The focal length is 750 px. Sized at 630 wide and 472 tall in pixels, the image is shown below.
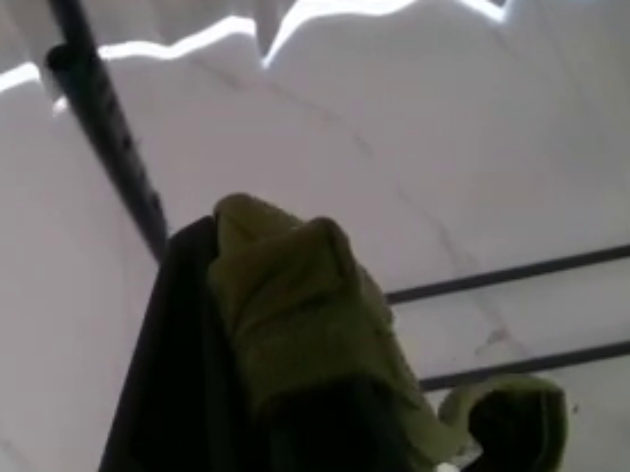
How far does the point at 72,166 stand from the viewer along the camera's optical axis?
4.484 ft

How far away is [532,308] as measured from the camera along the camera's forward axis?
3.967ft

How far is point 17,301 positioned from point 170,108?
0.467m

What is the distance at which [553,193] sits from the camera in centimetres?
130.1

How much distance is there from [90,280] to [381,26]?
2.401 feet

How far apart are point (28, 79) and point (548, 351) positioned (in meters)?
1.058

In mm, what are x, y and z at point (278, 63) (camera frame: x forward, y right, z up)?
(1455, -74, 331)

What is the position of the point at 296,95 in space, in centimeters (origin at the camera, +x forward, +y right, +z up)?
(141.7, -3.9, 26.1)

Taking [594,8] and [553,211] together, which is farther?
[594,8]

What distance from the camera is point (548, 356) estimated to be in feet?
3.852

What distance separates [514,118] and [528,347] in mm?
414

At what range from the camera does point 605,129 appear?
135.6 cm

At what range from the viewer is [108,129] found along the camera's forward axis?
22.24 inches

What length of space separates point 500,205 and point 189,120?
56.5 cm

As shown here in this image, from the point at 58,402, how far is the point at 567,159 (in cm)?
92.0

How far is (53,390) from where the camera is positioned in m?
1.164

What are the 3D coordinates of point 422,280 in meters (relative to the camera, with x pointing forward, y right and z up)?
(1.234, 0.162, -0.071)

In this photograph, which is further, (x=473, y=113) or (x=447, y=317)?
(x=473, y=113)

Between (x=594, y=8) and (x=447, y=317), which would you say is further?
(x=594, y=8)

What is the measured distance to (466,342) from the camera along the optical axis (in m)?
1.186

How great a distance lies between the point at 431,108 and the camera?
139.0cm
